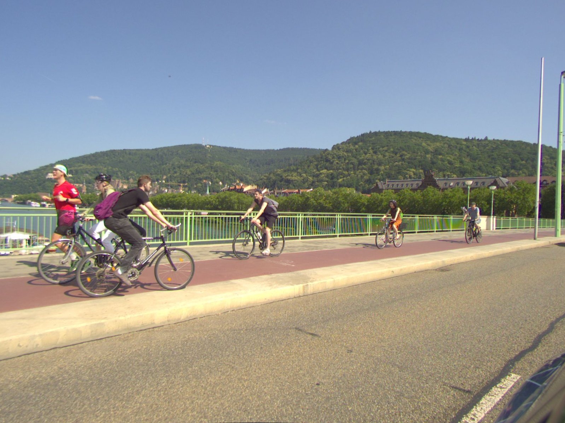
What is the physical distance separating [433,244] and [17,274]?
1335 cm

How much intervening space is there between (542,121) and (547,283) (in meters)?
16.6

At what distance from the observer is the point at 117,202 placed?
4.75 meters

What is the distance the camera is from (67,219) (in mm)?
5234

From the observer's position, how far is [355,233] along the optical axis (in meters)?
16.6

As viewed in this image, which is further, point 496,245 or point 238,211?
point 496,245

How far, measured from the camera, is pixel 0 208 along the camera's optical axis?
7.18 meters

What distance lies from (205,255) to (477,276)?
6.56m

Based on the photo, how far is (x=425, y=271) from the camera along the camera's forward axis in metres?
9.23

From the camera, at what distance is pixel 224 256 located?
8.73 meters

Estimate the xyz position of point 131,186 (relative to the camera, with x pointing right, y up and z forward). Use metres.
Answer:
(-2.16, 0.34, 4.86)

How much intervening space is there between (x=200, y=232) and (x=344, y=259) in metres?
4.46

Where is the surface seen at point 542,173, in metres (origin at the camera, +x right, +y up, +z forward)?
(14.40, 2.03, 20.65)

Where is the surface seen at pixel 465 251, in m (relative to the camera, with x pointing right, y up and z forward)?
(6.27, -1.31, 12.63)

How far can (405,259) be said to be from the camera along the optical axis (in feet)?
32.4

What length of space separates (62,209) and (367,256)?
24.7 feet

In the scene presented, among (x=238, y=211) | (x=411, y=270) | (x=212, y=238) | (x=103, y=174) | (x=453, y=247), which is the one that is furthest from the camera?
(x=453, y=247)

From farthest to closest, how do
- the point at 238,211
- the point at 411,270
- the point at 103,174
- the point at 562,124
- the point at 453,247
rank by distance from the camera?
1. the point at 562,124
2. the point at 453,247
3. the point at 238,211
4. the point at 411,270
5. the point at 103,174

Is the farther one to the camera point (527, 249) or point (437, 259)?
point (527, 249)

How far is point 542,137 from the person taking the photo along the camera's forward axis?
20.6 meters

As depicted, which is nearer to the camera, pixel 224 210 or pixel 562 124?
pixel 224 210

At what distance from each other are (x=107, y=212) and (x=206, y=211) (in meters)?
6.23

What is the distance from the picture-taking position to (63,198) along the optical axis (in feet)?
18.9
